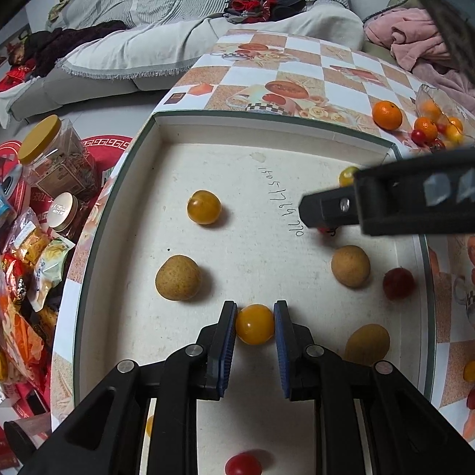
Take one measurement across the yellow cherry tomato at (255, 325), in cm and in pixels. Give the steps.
Real size ≈ 2.2 cm
Edge pixels: (255, 303), (255, 345)
Size in pixels = 345 − 303 = 42 px
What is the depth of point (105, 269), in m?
0.115
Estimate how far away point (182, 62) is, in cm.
63.3
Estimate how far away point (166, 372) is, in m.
0.064
